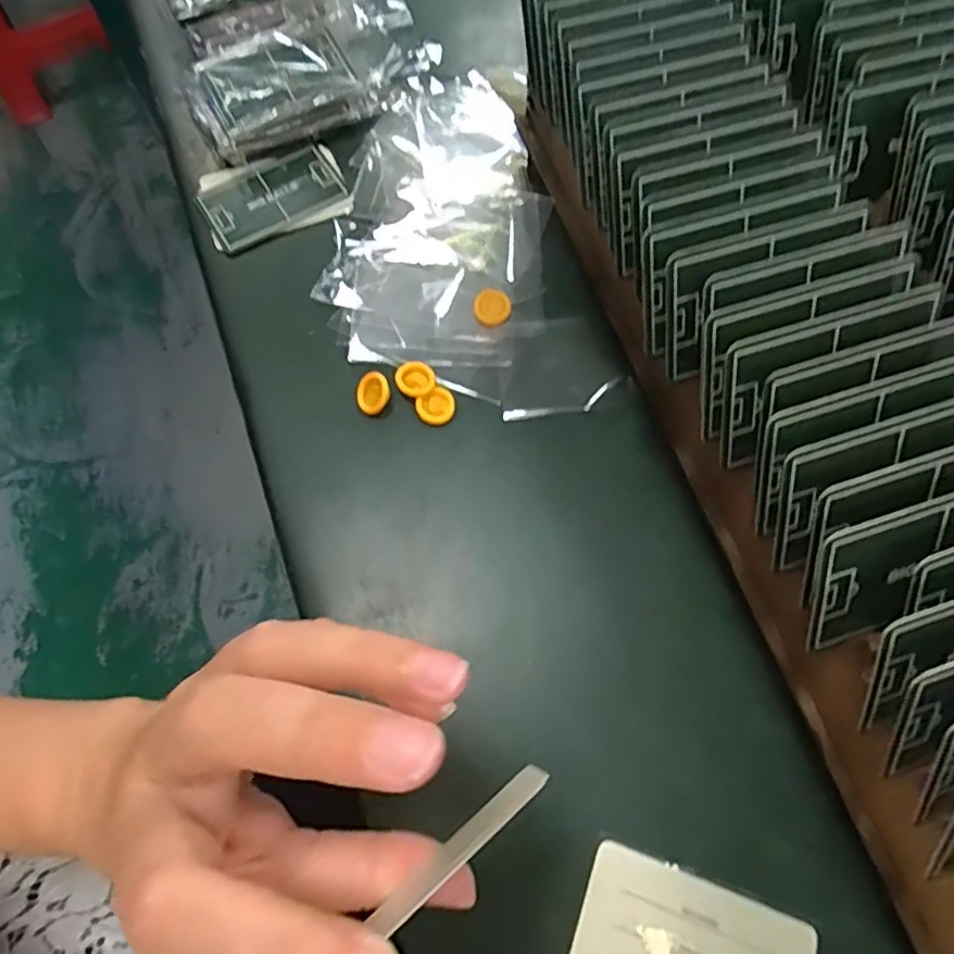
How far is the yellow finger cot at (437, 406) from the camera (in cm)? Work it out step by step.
Endpoints: (414, 406), (456, 406)
Real size ≈ 2.2 cm
Apparent size = 456 − 414 = 42 px
Focal length ≈ 650 px
Distance = focal length × real size ÷ apparent size = 650 × 2.2 ÷ 42 = 34.0 cm
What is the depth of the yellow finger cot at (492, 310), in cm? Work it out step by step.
Endpoints: (472, 308), (512, 308)
Real size ≈ 2.2 cm
Apparent size = 512 − 472 = 40 px
Distance = focal length × real size ÷ apparent size = 650 × 2.2 ÷ 40 = 35.8 cm
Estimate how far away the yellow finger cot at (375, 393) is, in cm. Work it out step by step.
Endpoints: (373, 370), (373, 417)
Real size ≈ 2.4 cm
Apparent size = 417 − 370 = 47 px
Distance = focal length × real size ÷ apparent size = 650 × 2.4 ÷ 47 = 33.2 cm
